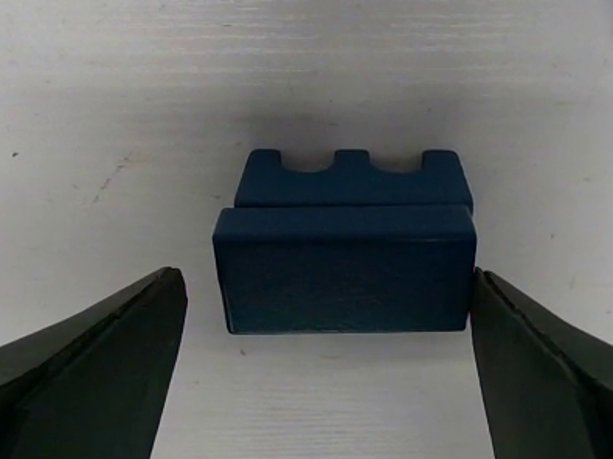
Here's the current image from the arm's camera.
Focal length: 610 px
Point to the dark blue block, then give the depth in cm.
(345, 272), 14.2 cm

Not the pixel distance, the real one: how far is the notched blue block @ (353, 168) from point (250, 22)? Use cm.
approx. 4.6 cm

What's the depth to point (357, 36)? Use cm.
approx. 15.4 cm

